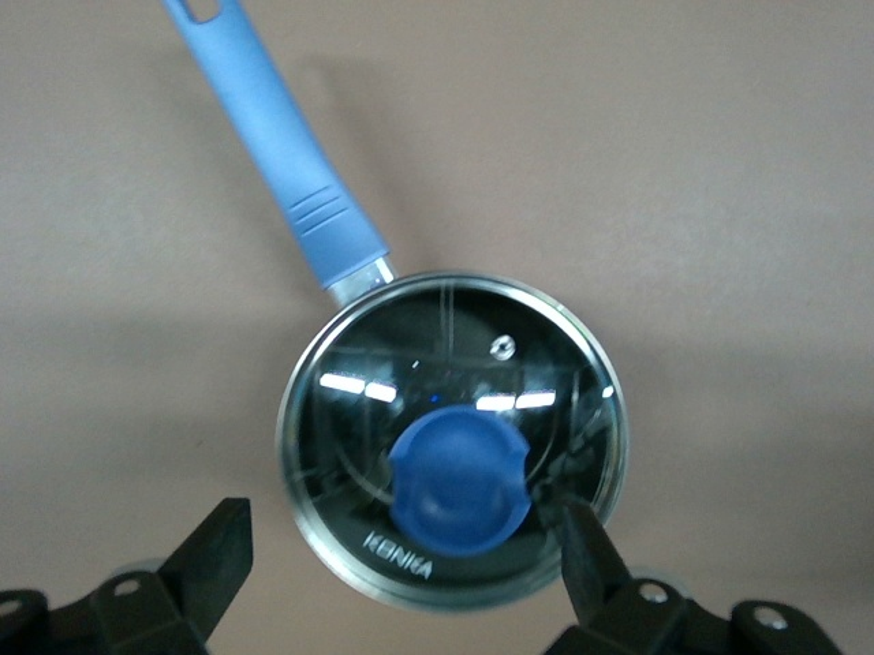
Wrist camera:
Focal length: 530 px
The width across the blue knob works out to 0.06 m.
The camera sees the blue knob at a depth of 0.21 m.
